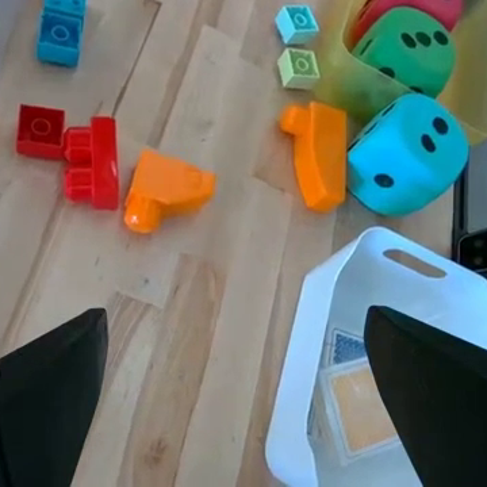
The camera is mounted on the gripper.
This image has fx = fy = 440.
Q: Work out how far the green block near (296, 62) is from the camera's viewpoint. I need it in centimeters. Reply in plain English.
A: The camera is separated from the green block near (296, 62) by 42.7 centimeters.
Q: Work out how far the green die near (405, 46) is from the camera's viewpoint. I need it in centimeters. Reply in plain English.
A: The camera is separated from the green die near (405, 46) by 39.5 centimeters.
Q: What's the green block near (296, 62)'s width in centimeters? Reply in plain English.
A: In reality, the green block near (296, 62) is 3.9 centimeters wide.
